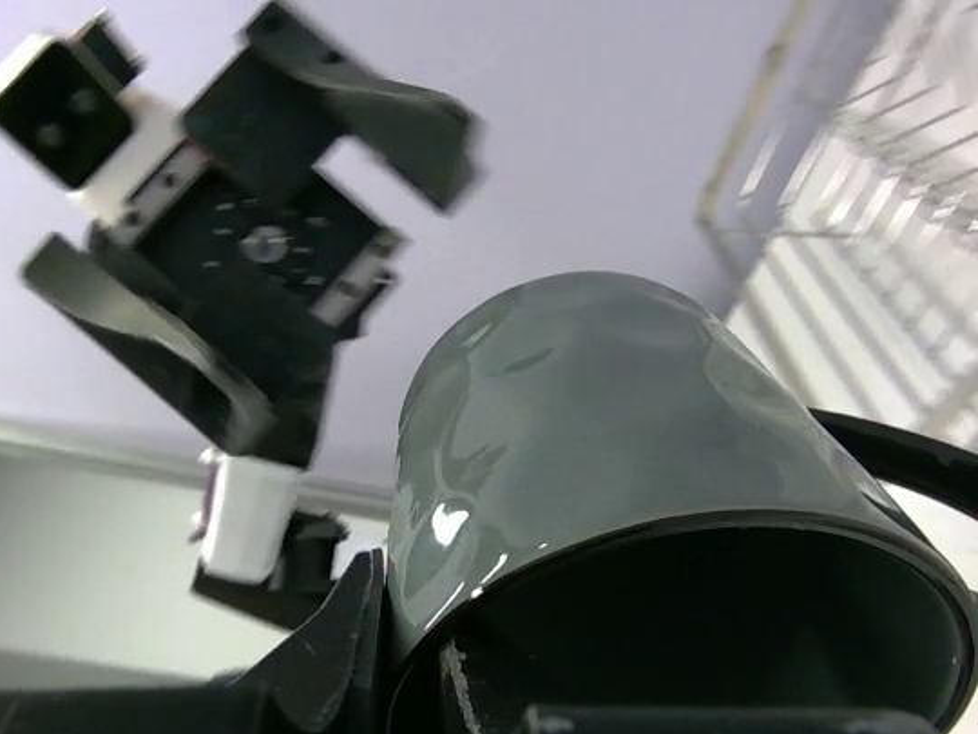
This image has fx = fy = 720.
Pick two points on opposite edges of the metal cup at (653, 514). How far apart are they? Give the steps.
Physical size: about 7.3 cm
Endpoints: (389, 551), (877, 484)
Size in pixels = sqrt((877 - 389)^2 + (551 - 484)^2) = 493 px
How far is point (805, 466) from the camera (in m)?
0.096
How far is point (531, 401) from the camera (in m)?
0.115
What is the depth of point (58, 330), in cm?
80.0
